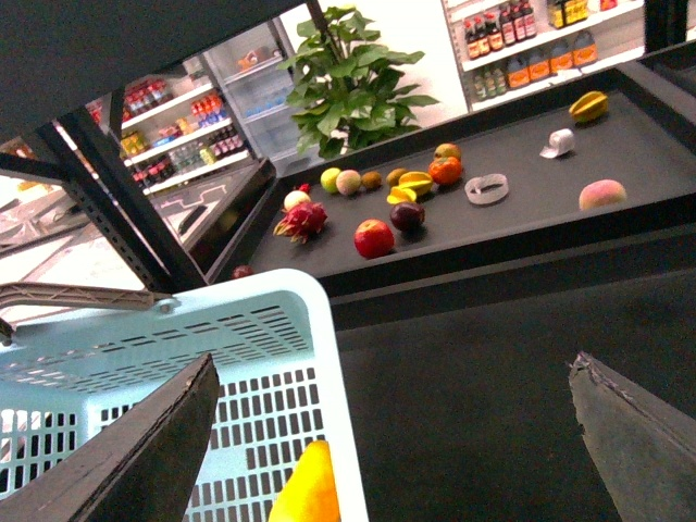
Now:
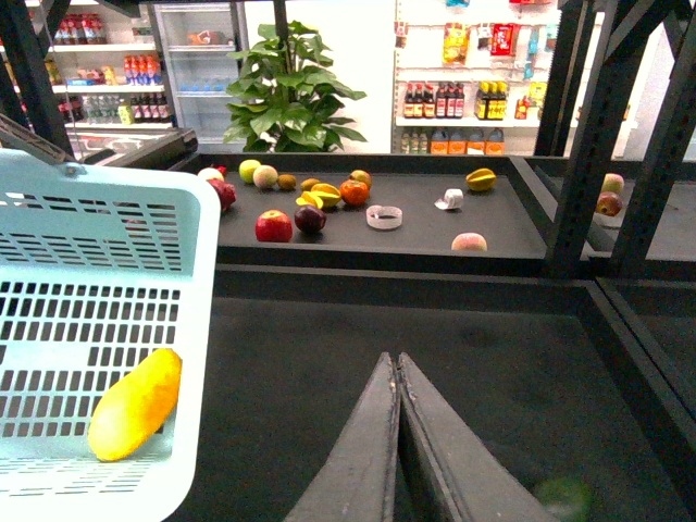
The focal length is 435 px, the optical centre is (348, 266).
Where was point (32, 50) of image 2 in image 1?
[108, 155]
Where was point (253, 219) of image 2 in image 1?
[351, 233]
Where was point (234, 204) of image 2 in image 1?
[326, 221]
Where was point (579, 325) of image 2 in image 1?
out of view
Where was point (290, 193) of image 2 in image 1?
[378, 190]
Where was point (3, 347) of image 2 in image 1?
hidden
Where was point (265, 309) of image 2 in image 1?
[392, 333]
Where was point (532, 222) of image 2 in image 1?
[674, 139]
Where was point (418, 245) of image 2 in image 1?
[536, 211]
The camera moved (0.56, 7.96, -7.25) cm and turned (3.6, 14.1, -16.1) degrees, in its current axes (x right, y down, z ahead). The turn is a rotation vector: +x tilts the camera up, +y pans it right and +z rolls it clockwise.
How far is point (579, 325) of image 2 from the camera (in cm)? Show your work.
Match in image 1: out of view, so can't triangulate
Estimated depth: about 79.0 cm
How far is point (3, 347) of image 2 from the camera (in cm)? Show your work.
Match in image 1: hidden, so can't triangulate
Estimated depth: about 48.4 cm
